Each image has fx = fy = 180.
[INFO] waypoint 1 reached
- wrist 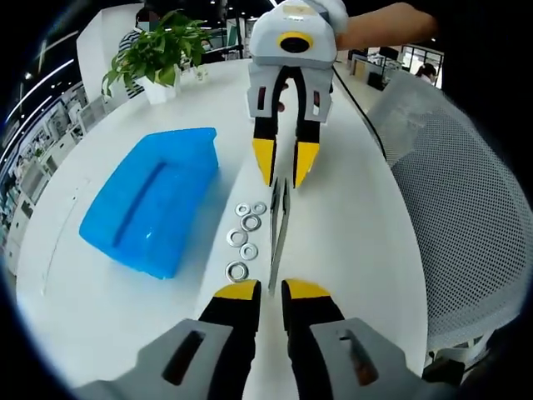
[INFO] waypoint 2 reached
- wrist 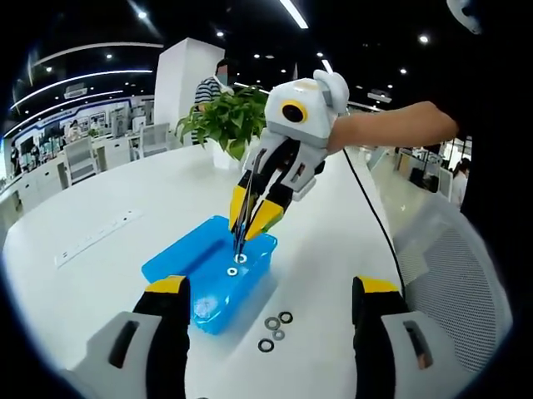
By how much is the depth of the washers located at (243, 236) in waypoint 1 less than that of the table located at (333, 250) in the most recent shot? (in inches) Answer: 6.5 inches.
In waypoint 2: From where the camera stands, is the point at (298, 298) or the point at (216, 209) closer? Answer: The point at (298, 298).
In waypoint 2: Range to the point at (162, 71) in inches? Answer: 89.1 inches.
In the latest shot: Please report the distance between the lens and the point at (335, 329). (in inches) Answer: 6.8 inches.
